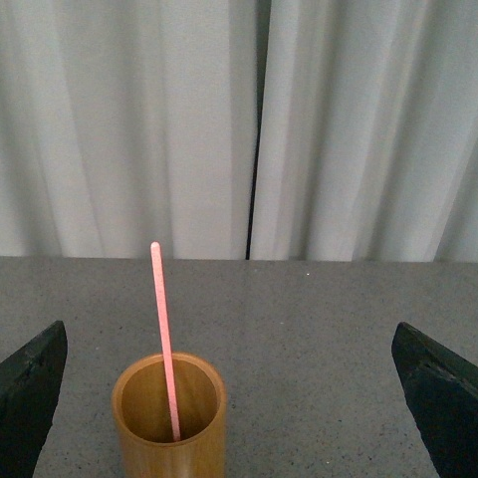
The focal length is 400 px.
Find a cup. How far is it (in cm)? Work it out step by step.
Location: (152, 455)
Edges: (114, 415), (224, 415)
Apparent size = 224 − 114 = 110 px
Actual size ≈ 7.5 cm
Depth = focal length × actual size ÷ apparent size = 400 × 7.5 ÷ 110 = 27.3 cm
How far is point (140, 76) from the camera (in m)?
0.562
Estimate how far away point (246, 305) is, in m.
0.566
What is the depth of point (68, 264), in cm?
66.5
